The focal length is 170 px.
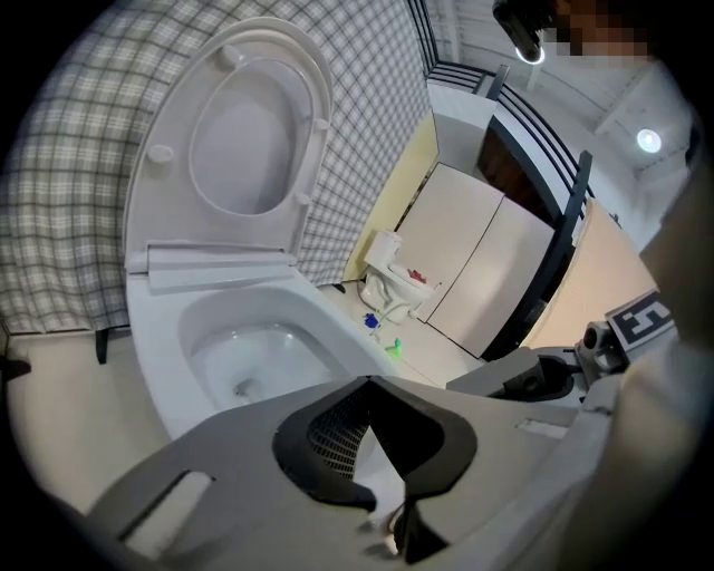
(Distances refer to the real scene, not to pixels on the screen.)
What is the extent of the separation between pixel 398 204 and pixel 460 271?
95.1 cm

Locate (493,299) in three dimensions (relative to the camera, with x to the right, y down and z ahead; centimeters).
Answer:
(143.7, 12.3, 152.2)

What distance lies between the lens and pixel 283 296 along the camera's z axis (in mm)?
358

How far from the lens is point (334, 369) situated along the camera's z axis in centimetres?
37.6

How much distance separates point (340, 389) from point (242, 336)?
366 millimetres

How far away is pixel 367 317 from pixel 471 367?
1292 millimetres

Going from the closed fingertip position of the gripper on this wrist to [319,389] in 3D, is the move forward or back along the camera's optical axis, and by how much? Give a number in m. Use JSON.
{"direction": "back", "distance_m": 0.024}

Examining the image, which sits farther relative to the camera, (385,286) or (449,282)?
(449,282)

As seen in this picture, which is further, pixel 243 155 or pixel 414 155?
pixel 414 155

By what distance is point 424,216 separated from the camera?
1.748 metres

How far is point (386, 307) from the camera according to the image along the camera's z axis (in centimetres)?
152.6

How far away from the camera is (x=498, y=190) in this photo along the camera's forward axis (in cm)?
138.9

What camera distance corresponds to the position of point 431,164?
1.516 m

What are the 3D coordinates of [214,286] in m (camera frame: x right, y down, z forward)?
(-0.251, -0.003, 0.241)

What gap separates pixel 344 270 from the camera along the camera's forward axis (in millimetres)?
1429

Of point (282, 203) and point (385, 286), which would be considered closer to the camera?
point (282, 203)

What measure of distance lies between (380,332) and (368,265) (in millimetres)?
600

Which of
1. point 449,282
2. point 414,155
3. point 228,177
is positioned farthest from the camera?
point 449,282

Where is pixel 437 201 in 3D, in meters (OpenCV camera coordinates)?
(0.882, -0.976, 1.670)

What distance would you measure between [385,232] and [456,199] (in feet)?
3.454

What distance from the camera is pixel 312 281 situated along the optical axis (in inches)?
45.19

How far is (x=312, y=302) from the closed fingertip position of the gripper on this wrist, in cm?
27.8

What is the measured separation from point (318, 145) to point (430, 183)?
1.851 m

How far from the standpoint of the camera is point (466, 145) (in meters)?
1.741

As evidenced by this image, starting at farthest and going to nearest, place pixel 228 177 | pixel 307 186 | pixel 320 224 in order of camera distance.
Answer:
pixel 320 224, pixel 307 186, pixel 228 177

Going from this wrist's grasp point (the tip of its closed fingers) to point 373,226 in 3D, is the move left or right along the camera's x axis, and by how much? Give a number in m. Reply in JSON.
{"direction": "right", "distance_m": 0.112}

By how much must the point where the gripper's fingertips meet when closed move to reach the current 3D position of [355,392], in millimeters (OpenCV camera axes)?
(-10, 5, -25)
